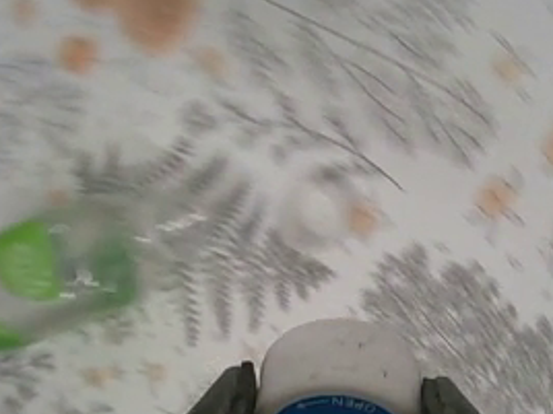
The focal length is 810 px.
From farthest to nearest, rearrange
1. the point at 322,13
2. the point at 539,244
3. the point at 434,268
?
1. the point at 322,13
2. the point at 434,268
3. the point at 539,244

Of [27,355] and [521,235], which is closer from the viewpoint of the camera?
[521,235]

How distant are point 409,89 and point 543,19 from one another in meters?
0.06

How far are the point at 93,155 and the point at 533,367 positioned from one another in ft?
0.83

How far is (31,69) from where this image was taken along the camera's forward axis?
465 mm

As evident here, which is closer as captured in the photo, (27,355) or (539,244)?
(539,244)

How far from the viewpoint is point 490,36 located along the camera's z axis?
347 mm

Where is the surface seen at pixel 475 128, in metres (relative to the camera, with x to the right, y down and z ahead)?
(0.087, -0.034, 0.350)

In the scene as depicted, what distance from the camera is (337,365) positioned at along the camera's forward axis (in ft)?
0.42

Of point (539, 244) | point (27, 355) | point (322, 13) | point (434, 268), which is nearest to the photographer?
point (539, 244)

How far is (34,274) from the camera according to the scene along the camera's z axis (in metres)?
0.39

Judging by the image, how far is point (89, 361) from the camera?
1.479 feet

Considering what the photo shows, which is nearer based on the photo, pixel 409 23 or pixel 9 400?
pixel 409 23

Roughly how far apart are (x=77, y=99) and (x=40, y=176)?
0.159ft

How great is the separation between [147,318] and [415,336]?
0.15 meters

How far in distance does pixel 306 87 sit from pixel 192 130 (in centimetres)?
6.5

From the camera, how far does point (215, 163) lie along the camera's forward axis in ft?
1.35

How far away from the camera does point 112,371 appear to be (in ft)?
1.46

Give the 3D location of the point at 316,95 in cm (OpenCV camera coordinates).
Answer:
(1.9, -5.1, 38.6)

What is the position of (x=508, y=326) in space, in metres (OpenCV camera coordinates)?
(0.101, 0.052, 0.344)

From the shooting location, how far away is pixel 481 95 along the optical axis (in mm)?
349

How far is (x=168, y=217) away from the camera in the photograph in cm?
42.6

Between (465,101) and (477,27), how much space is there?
32 millimetres
